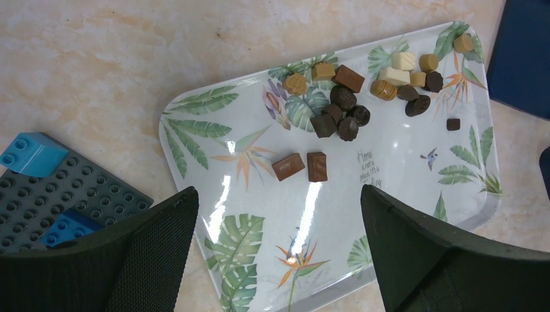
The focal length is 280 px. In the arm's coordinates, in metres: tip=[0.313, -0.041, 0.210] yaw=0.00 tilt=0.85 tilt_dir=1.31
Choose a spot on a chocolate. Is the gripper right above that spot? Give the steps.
Chocolate: pixel (291, 165)
Spot straight below the gripper: (234, 164)
Error right in the picture ≈ 0.064 m
Error up in the picture ≈ -0.001 m
Picture right, in the arm's axes = (cos(yaw), sin(yaw)) = (cos(0.00), sin(0.00)) = (1.000, 0.000)
Picture up, in the arm's axes = (-sin(yaw), cos(yaw)) = (0.000, 1.000)
Move = error right × picture right + error up × picture up = 0.064 × (1.000, 0.000) + (-0.001) × (0.000, 1.000) = (0.064, -0.001) m
Target = tip + move = (0.313, -0.041) + (0.064, -0.001) = (0.377, -0.042) m
Length of the move = √(0.064² + (-0.001)²) = 0.064 m
Lined up (within 0.02 m)? 0.064 ≥ 0.02, so no
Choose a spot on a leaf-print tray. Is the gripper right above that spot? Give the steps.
Leaf-print tray: pixel (281, 237)
Spot straight below the gripper: (234, 164)
Error right in the picture ≈ 0.061 m
Error up in the picture ≈ -0.094 m
Picture right, in the arm's axes = (cos(yaw), sin(yaw)) = (cos(0.00), sin(0.00)) = (1.000, 0.000)
Picture up, in the arm's axes = (-sin(yaw), cos(yaw)) = (0.000, 1.000)
Move = error right × picture right + error up × picture up = 0.061 × (1.000, 0.000) + (-0.094) × (0.000, 1.000) = (0.061, -0.094) m
Target = tip + move = (0.313, -0.041) + (0.061, -0.094) = (0.374, -0.135) m
Length of the move = √(0.061² + (-0.094)²) = 0.112 m
Lined up (within 0.02 m)? 0.112 ≥ 0.02, so no
